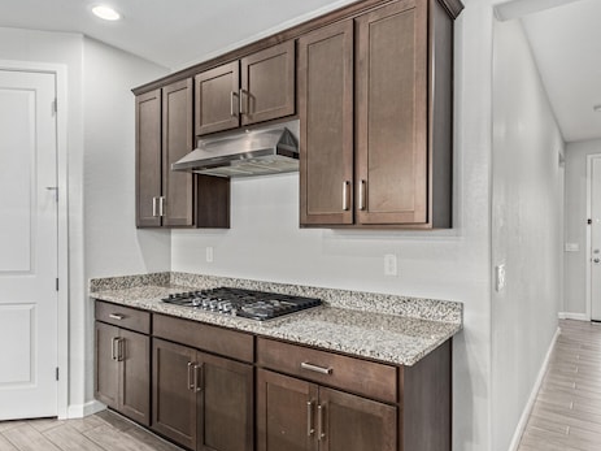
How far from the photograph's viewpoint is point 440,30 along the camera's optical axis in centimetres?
191

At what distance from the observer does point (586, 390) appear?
336 centimetres

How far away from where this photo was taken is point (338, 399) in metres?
1.71

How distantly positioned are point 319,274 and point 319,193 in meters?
0.65

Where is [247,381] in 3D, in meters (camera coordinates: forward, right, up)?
(2.06, -0.27, -0.79)

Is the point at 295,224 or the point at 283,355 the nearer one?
the point at 283,355

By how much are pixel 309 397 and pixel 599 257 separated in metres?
5.98

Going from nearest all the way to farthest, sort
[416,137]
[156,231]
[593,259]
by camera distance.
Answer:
[416,137], [156,231], [593,259]

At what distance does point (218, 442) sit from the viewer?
2.21 m

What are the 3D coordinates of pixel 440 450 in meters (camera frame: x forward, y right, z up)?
(1.89, 0.67, -1.07)

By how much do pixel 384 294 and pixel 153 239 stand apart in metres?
2.13

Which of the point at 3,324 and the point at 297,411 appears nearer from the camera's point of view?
the point at 297,411

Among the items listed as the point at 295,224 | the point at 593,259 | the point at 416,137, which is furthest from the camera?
the point at 593,259

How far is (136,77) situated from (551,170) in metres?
4.15

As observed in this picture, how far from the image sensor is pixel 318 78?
2.20 m

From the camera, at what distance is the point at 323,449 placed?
175 centimetres

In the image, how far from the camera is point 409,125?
6.12 feet

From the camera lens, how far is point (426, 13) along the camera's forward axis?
1.82 meters

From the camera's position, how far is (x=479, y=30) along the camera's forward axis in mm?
1995

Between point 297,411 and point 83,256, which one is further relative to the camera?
point 83,256

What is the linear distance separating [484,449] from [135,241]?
9.32 ft

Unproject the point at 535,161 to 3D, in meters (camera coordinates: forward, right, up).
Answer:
(3.29, 1.94, 0.52)

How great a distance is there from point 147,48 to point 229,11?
95cm
